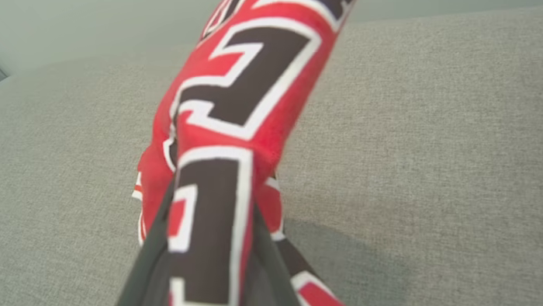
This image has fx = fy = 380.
Prompt: Looking at this photo, what's the depth of the surface at (x=330, y=245)?
A: 23.7 centimeters
B: 13.0 centimeters
Response: A

Prompt: Which is farther out, the surface at (x=309, y=201) or the surface at (x=375, y=60)?
A: the surface at (x=309, y=201)
B: the surface at (x=375, y=60)
Response: B

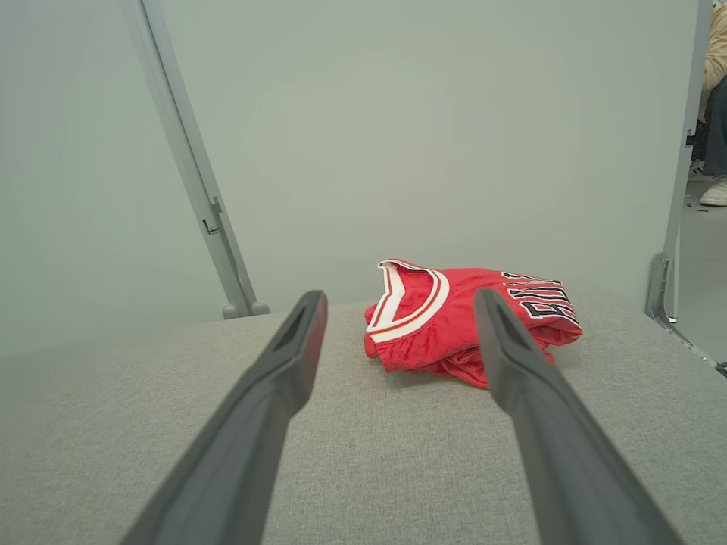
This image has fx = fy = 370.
Prompt: Looking at this photo, what's the depth of the surface at (x=695, y=23)?
A: 40.0 centimeters
B: 57.8 centimeters
Response: B

Prompt: Which is farther out, the surface at (x=305, y=478) or the surface at (x=143, y=317)?
A: the surface at (x=143, y=317)
B: the surface at (x=305, y=478)
Response: A

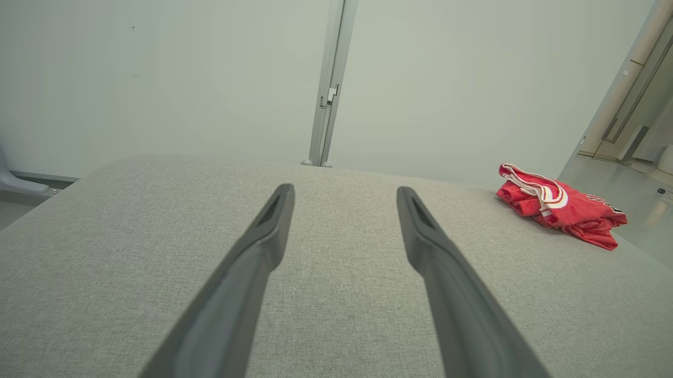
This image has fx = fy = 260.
Prompt: Looking at this photo, what's the depth of the surface at (x=477, y=227)?
A: 41.0 centimeters
B: 23.8 centimeters
Response: A

Prompt: Which is farther out, the surface at (x=157, y=260) or the surface at (x=408, y=277)?
A: the surface at (x=157, y=260)
B: the surface at (x=408, y=277)
Response: B

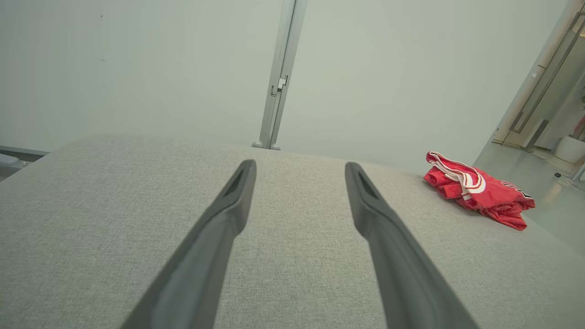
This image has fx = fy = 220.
Prompt: Looking at this photo, what's the depth of the surface at (x=69, y=90)?
A: 8.7 centimeters
B: 32.2 centimeters
C: 61.8 centimeters
D: 16.7 centimeters
Response: C

Prompt: Which is farther out, the surface at (x=155, y=214) or the surface at (x=459, y=190)?
A: the surface at (x=155, y=214)
B: the surface at (x=459, y=190)
Response: B

